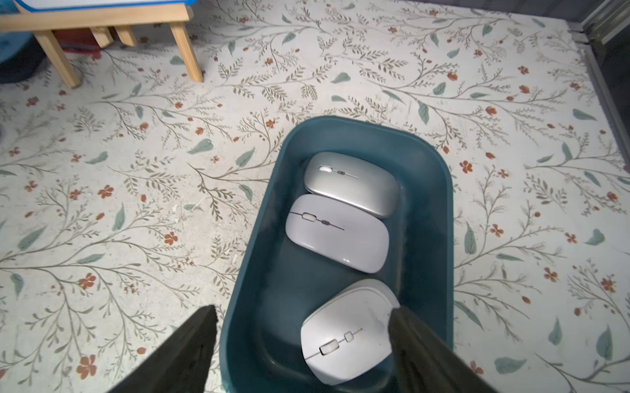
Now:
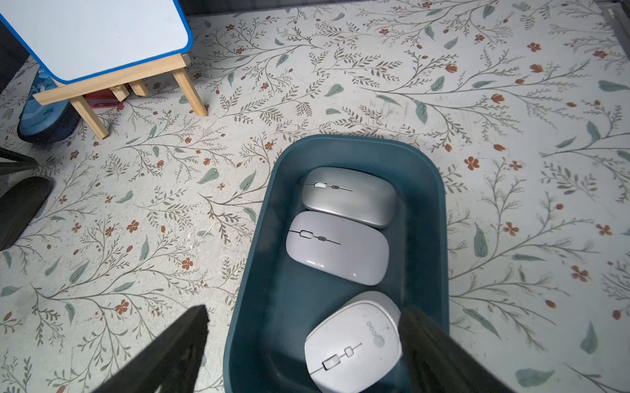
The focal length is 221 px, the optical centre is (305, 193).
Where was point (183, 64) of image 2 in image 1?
[186, 16]
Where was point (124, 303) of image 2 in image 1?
[90, 276]
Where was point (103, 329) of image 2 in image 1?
[61, 306]
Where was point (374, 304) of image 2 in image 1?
[375, 291]
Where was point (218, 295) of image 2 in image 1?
[205, 275]
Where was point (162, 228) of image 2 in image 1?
[143, 197]
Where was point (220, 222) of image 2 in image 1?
[212, 197]
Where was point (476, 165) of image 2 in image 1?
[470, 169]
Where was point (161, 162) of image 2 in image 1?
[145, 125]
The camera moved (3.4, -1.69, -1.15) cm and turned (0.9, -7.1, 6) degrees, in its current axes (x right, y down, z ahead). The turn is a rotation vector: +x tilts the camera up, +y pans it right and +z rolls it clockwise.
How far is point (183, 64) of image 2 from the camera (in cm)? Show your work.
In image 1: (186, 16)
Lens distortion: small, but non-square pixels can throw off triangulation
Depth by eye ≈ 29.1 cm
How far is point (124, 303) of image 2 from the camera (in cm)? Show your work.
In image 1: (90, 276)
Lens distortion: small, but non-square pixels can throw off triangulation
Depth by eye ≈ 27.0 cm
